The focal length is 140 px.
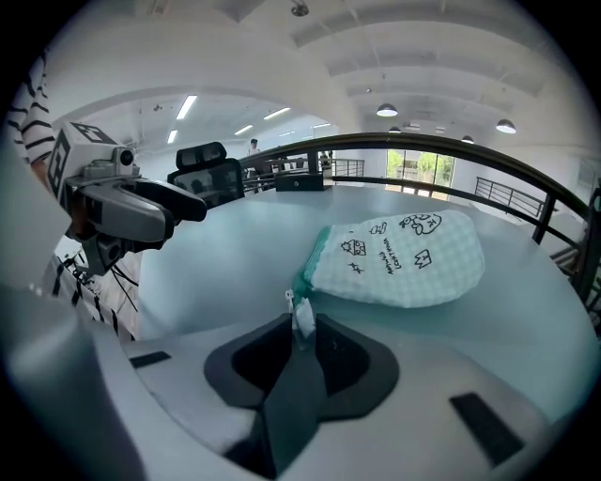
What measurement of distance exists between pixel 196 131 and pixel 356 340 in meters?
5.55

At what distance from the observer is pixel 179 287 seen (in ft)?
0.51

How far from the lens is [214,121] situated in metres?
3.16

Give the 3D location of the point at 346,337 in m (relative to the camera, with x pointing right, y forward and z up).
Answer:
(0.024, 0.068, -0.052)

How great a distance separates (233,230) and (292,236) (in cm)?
15.0

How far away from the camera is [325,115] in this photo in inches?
138.33

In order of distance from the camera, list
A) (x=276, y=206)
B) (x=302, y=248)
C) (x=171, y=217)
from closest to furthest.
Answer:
(x=171, y=217) → (x=302, y=248) → (x=276, y=206)

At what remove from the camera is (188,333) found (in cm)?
10.1

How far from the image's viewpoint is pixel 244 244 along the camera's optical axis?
24.7 centimetres

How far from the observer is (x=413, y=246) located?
11.9cm

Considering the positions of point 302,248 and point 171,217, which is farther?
point 302,248

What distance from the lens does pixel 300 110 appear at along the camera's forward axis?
10.703 feet

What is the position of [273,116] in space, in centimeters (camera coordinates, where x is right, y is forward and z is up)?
(-93.6, 377.1, 420.1)

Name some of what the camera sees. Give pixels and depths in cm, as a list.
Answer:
- pouch [399,258]: 12.4 cm

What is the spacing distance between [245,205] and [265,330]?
0.52 meters

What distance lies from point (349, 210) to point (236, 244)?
0.928ft

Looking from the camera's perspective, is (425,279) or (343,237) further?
(343,237)

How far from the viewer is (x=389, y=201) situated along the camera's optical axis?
419mm
